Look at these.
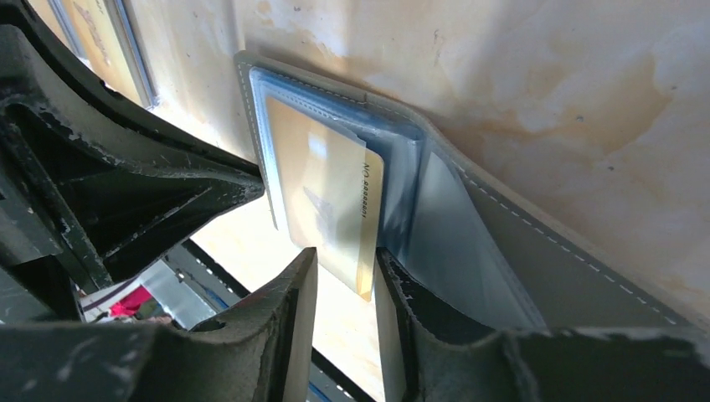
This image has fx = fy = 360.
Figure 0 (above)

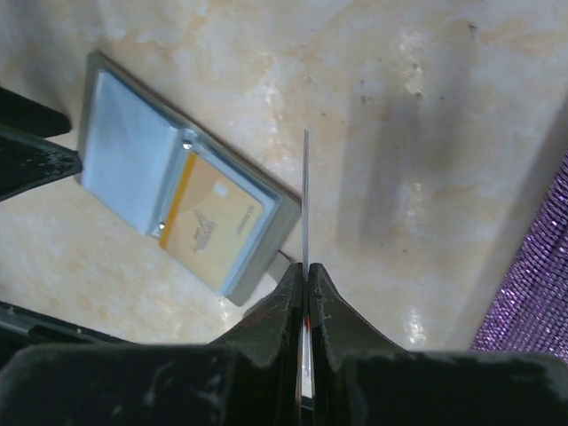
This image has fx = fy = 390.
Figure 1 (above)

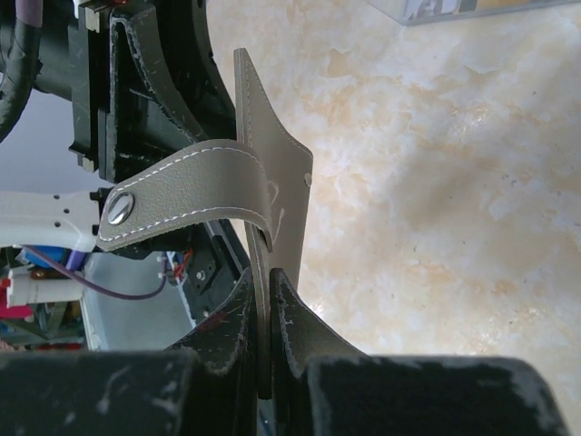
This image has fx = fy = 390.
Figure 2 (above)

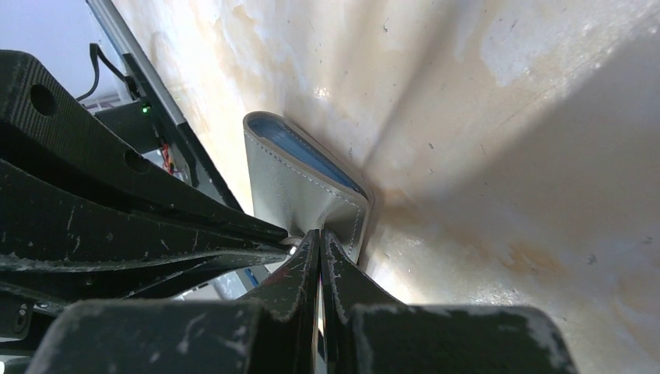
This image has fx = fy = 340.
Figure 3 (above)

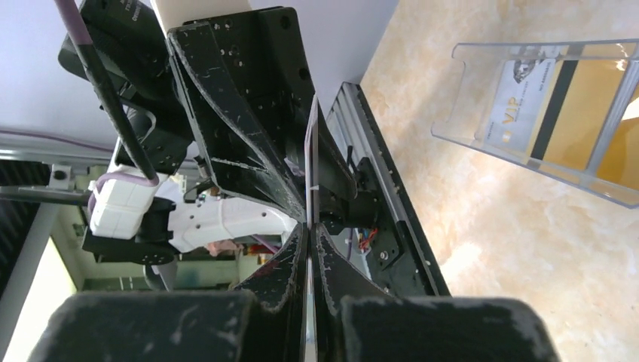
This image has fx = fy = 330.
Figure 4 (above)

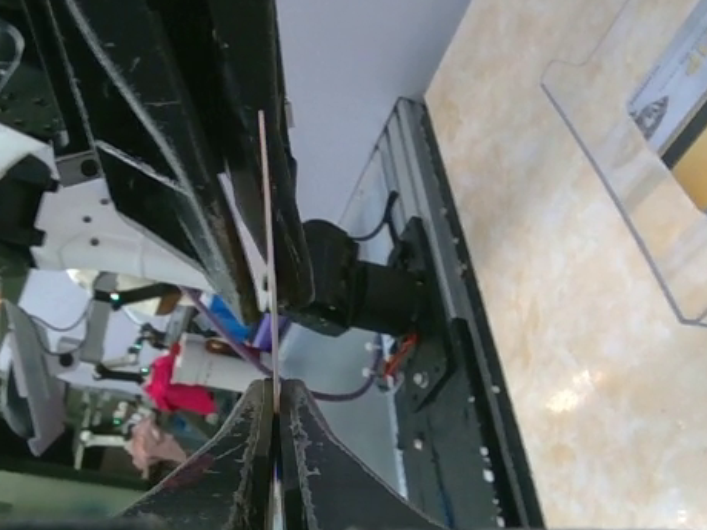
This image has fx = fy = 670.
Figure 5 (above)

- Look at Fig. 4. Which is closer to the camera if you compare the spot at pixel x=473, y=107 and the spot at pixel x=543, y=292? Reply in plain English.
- Going with the spot at pixel x=543, y=292.
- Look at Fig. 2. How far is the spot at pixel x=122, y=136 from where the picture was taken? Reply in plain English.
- Its depth is about 209 mm.
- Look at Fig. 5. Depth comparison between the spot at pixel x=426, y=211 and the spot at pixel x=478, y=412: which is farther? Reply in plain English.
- The more distant is the spot at pixel x=426, y=211.
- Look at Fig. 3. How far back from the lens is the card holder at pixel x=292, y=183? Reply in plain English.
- Its depth is about 150 mm.
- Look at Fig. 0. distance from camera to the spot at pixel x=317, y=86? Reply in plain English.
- Roughly 122 mm.
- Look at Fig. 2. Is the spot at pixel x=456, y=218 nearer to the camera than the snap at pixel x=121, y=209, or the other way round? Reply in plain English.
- That would be the snap at pixel x=121, y=209.
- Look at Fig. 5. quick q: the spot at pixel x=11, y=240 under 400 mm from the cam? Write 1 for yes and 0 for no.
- 0
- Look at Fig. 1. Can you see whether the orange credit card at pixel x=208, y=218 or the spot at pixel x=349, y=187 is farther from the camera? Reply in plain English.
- The farther one is the orange credit card at pixel x=208, y=218.
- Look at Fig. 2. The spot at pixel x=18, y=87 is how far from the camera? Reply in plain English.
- Estimated at 159 mm.
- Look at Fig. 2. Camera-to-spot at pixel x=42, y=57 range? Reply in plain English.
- Looks like 196 mm.
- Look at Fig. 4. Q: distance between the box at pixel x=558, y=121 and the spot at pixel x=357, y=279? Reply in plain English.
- ~290 mm
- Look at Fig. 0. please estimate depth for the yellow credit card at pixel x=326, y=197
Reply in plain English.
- I'd say 138 mm.
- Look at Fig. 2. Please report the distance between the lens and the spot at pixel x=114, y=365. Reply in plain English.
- Approximately 32 mm.
